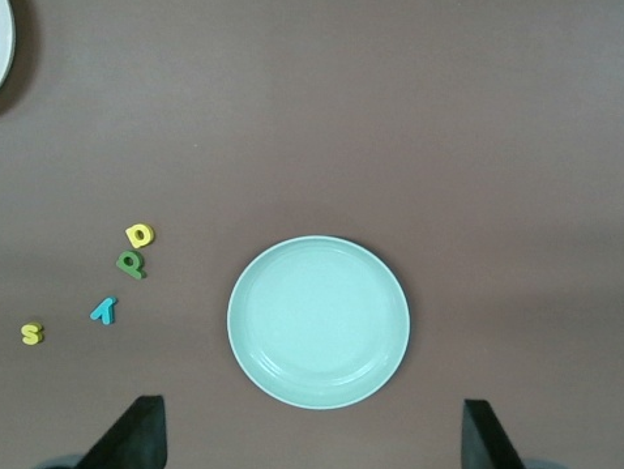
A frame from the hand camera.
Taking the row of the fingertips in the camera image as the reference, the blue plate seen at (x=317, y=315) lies above it.
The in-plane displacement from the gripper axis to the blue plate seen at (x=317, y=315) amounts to 0.9 in to the left and 3.4 in down.
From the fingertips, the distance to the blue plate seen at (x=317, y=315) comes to 16.0 in.
